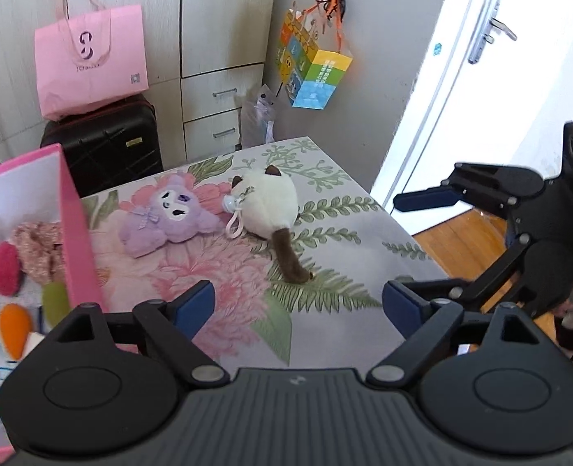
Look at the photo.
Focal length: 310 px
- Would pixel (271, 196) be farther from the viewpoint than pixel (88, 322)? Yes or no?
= yes
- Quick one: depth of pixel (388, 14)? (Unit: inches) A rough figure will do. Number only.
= 22
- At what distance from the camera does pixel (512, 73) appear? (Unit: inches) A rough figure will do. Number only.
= 27
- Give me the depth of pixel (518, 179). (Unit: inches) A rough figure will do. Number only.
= 7
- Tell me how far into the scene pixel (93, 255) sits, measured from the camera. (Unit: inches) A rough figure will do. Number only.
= 12
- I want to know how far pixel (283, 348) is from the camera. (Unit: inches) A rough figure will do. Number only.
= 11
